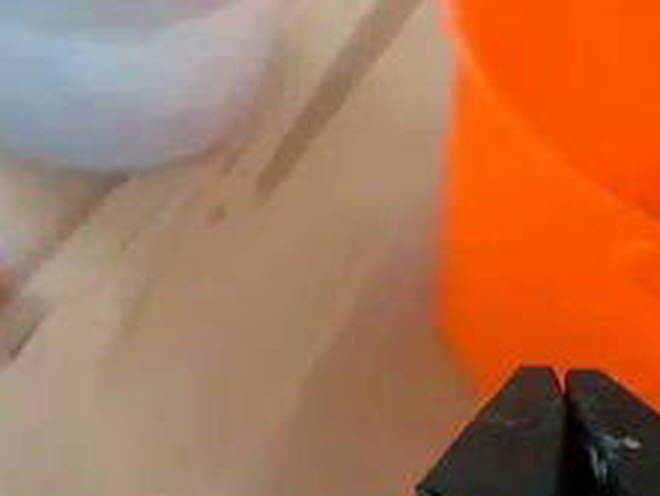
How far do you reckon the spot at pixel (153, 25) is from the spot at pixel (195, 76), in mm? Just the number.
32

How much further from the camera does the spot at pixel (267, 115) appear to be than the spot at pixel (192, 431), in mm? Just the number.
81

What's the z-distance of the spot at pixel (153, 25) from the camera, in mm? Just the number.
276

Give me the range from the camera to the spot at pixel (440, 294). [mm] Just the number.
299

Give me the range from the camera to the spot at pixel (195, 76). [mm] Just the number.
306

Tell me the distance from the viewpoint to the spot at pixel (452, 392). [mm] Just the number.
292

